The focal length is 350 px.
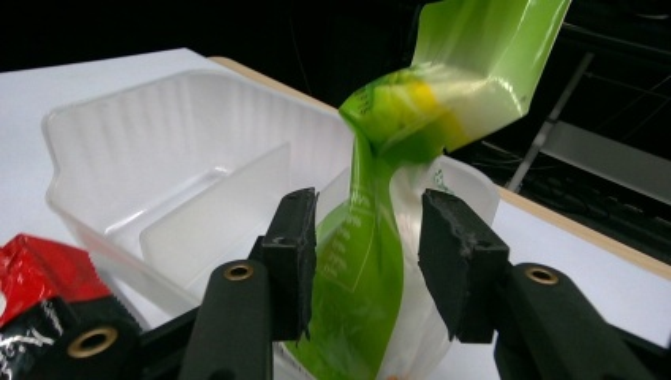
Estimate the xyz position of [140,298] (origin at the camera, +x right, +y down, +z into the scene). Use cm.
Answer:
(-11.8, 6.6, 20.7)

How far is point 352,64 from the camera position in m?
1.371

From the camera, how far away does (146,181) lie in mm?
253

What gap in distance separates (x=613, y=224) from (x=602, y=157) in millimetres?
382

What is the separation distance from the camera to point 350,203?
0.097 m

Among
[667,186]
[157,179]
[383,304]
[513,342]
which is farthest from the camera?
[667,186]

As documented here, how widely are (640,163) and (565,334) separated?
1.653 m

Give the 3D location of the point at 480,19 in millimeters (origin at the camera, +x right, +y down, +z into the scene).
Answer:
(33, -39, 79)

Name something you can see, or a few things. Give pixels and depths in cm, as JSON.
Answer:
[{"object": "tray", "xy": [159, 149], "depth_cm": 25.3}, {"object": "green pouch", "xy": [372, 262], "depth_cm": 11.0}]

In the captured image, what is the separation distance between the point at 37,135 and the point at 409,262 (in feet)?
1.252

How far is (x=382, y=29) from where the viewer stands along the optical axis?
4.078ft

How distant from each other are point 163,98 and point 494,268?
24.7 centimetres

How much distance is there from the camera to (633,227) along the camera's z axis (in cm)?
151.3

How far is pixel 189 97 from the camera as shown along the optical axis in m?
0.261

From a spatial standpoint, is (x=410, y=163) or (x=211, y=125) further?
(x=211, y=125)

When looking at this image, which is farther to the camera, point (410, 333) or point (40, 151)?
point (40, 151)

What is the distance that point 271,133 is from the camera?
26.7 centimetres

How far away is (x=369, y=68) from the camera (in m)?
1.342
